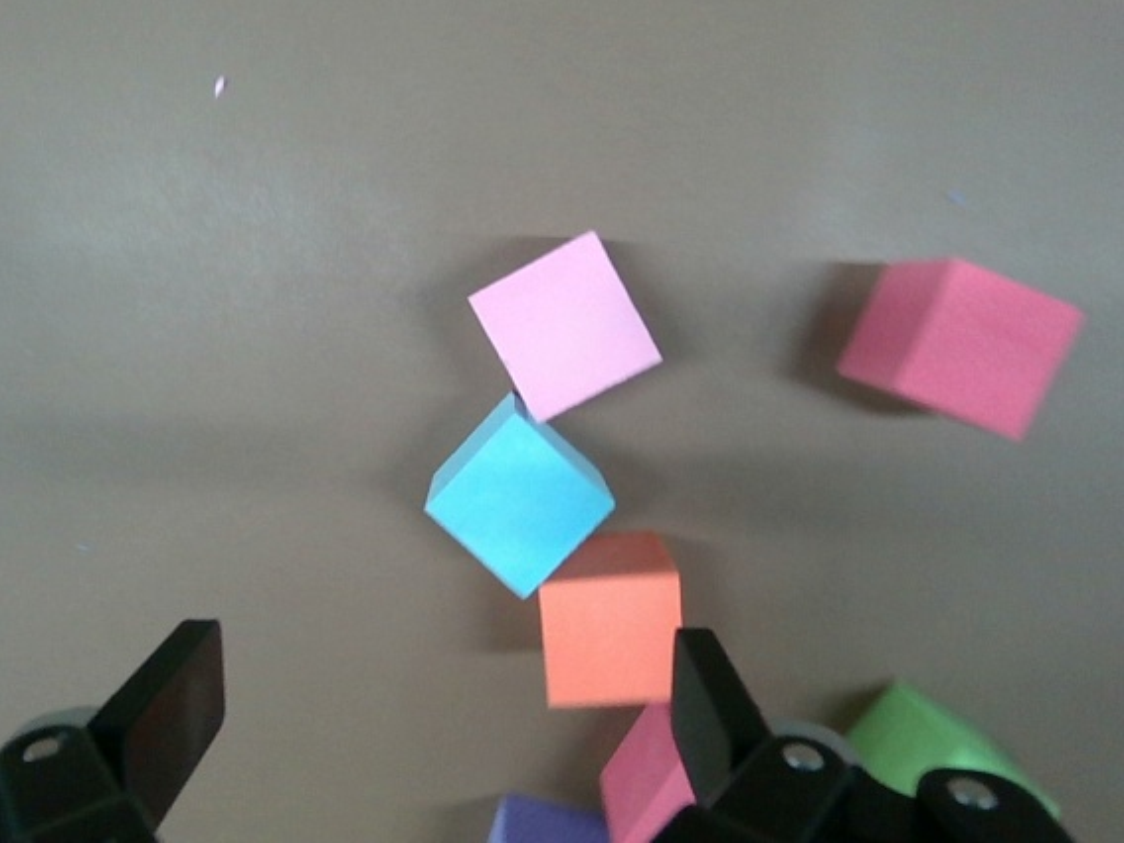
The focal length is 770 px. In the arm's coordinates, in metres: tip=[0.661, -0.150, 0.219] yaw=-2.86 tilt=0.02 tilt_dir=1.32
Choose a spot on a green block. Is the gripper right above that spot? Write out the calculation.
Green block: at (907, 735)
Going straight down, the gripper lands at: (477, 480)
Gap right in the picture ≈ 0.208 m
Gap up in the picture ≈ -0.141 m
Picture right, in the arm's axes = (cos(yaw), sin(yaw)) = (cos(-2.86), sin(-2.86)) = (-0.961, -0.278)
Picture up, in the arm's axes = (-sin(yaw), cos(yaw)) = (0.278, -0.961)
Move = gap right × picture right + gap up × picture up = 0.208 × (-0.961, -0.278) + (-0.141) × (0.278, -0.961) = (-0.239, 0.078) m
New position = tip + move = (0.661, -0.150) + (-0.239, 0.078) = (0.422, -0.072) m
Length of the move = √((-0.239)² + 0.078²) = 0.251 m
Lined up (within 0.02 m)? 0.251 ≥ 0.02, so no
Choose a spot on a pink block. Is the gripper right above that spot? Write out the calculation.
Pink block: at (566, 333)
Going straight down, the gripper lands at: (477, 480)
Gap right in the picture ≈ 0.039 m
Gap up in the picture ≈ 0.063 m
Picture right, in the arm's axes = (cos(yaw), sin(yaw)) = (cos(-2.86), sin(-2.86)) = (-0.961, -0.278)
Picture up, in the arm's axes = (-sin(yaw), cos(yaw)) = (0.278, -0.961)
Move = gap right × picture right + gap up × picture up = 0.039 × (-0.961, -0.278) + 0.063 × (0.278, -0.961) = (-0.020, -0.071) m
New position = tip + move = (0.661, -0.150) + (-0.020, -0.071) = (0.641, -0.221) m
Length of the move = √((-0.020)² + (-0.071)²) = 0.074 m
Lined up (within 0.02 m)? 0.074 ≥ 0.02, so no
